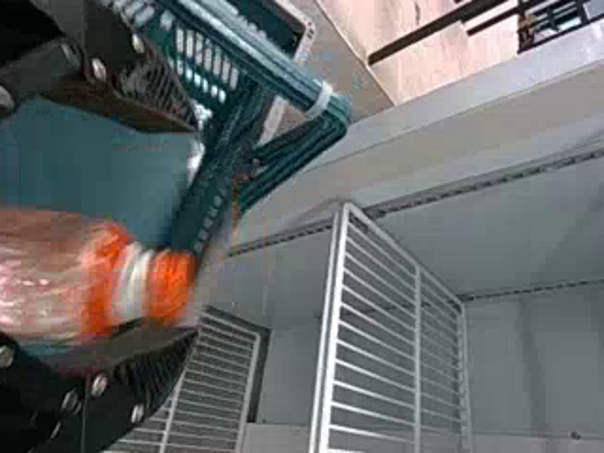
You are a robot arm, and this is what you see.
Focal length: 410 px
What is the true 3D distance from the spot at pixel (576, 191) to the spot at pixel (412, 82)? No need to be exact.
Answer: 121 cm
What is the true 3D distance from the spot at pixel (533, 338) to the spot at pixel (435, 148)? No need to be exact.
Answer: 38 cm
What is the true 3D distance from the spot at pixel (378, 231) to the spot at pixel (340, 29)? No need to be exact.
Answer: 85 cm
